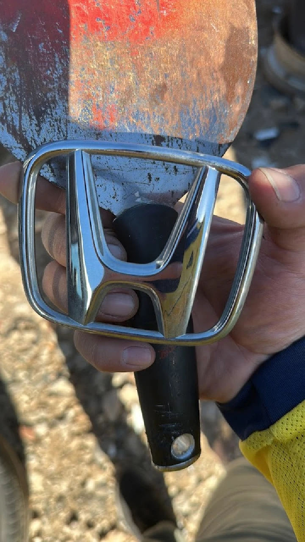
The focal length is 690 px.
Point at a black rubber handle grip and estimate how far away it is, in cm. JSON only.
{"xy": [170, 361], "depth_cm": 35.7}
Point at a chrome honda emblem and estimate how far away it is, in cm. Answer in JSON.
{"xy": [120, 274], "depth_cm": 32.0}
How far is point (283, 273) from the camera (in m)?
0.376
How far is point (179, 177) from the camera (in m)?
0.363
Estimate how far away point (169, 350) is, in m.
0.356
